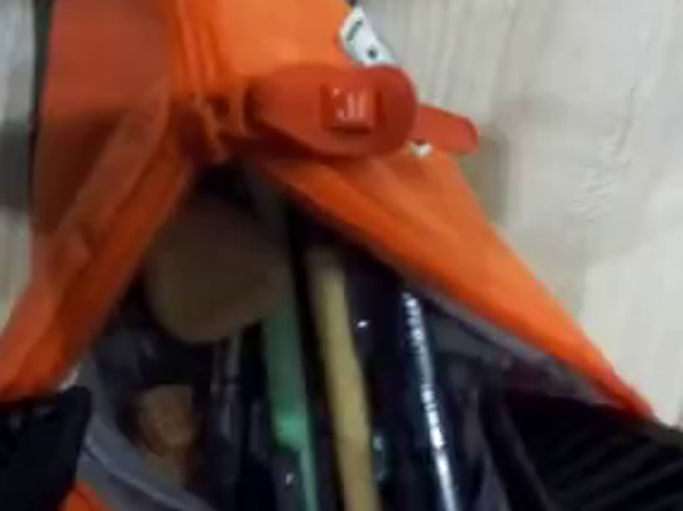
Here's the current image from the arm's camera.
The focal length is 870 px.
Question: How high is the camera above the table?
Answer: It's 0.259 metres up.

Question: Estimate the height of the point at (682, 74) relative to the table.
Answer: It's 0.000 metres up.

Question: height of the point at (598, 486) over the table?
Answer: It's 0.159 metres up.

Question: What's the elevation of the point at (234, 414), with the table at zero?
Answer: It's 0.039 metres up.

